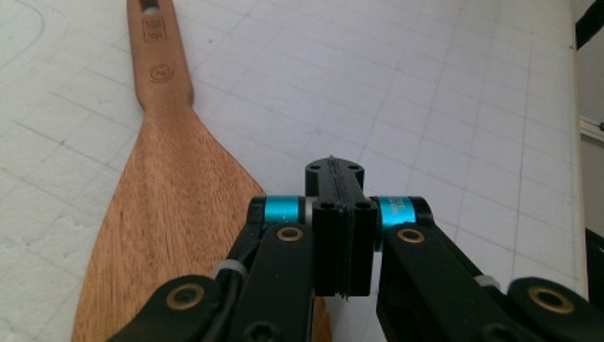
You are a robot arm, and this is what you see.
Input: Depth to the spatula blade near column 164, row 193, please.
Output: 4.5 inches
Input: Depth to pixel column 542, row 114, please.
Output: 6.5 inches
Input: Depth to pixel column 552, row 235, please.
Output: 5.1 inches
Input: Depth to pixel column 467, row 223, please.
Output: 5.1 inches
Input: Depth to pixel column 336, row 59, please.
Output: 6.8 inches
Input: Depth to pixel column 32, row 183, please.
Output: 4.7 inches
